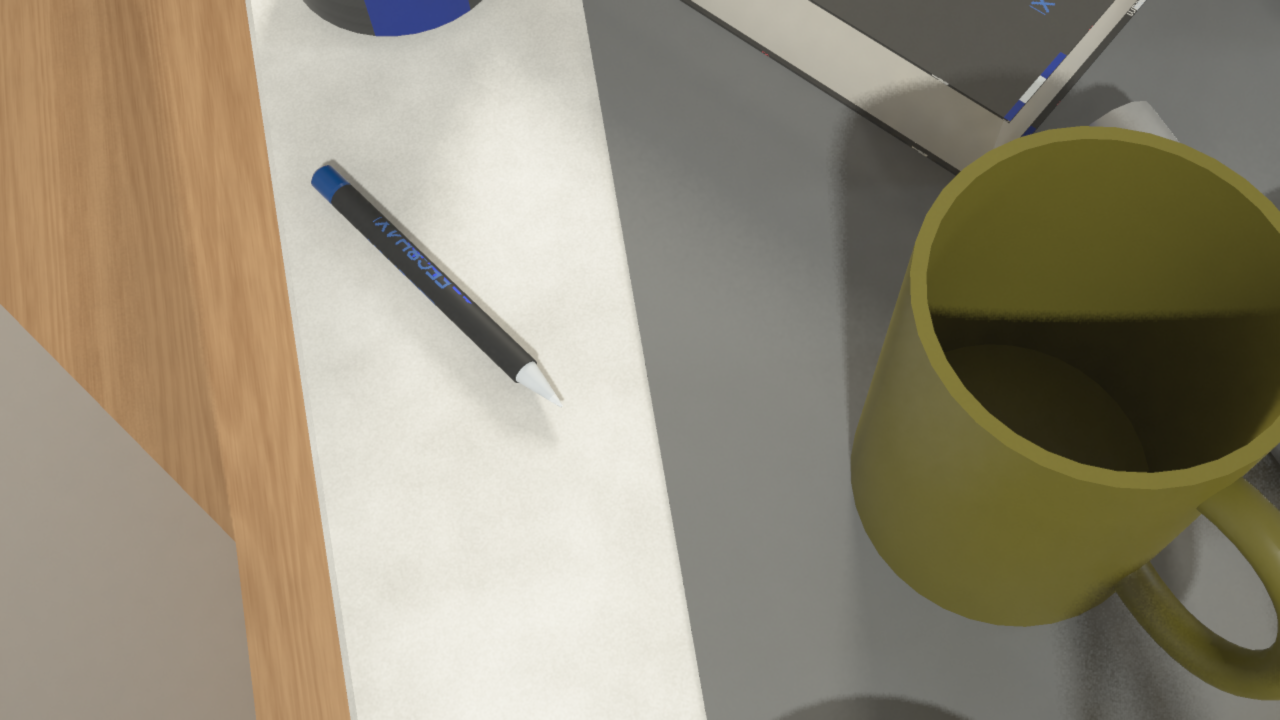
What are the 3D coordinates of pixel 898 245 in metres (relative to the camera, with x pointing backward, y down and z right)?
(-0.359, -0.031, 0.070)

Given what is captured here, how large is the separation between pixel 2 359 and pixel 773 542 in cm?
62.9

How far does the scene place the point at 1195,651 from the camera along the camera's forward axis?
0.915 ft

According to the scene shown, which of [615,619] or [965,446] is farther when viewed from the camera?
[615,619]

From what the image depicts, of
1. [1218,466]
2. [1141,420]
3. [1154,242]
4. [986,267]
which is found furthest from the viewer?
[1141,420]

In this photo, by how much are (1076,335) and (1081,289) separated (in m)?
0.02

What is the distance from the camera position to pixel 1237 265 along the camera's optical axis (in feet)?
0.87

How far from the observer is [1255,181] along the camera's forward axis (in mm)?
364

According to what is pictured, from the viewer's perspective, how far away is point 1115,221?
0.924 feet

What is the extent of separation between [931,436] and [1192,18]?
0.21 m

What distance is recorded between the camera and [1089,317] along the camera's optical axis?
31.6 cm

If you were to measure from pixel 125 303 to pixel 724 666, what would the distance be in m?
1.18

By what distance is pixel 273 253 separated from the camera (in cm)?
137.5

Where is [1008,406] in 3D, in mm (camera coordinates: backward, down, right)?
(-333, 12, 92)

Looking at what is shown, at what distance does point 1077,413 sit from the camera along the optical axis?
0.33 metres

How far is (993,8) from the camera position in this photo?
350 mm

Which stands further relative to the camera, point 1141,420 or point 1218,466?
point 1141,420
